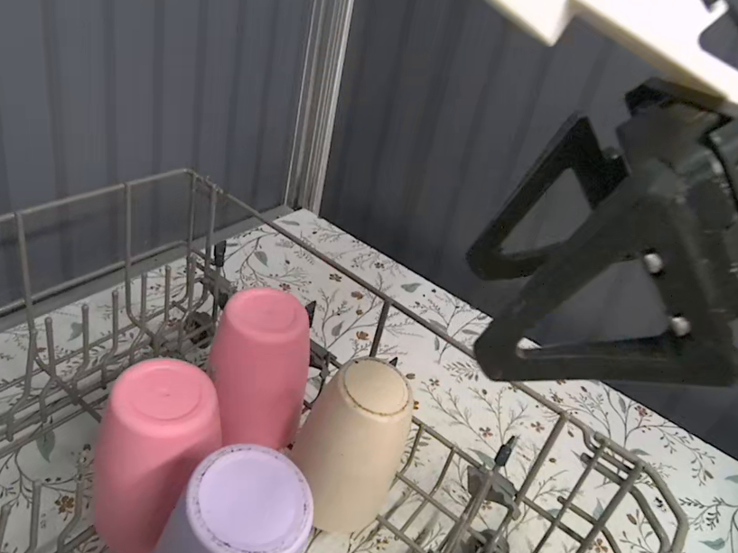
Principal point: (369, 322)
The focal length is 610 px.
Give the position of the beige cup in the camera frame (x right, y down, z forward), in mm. [-14, 68, 388]
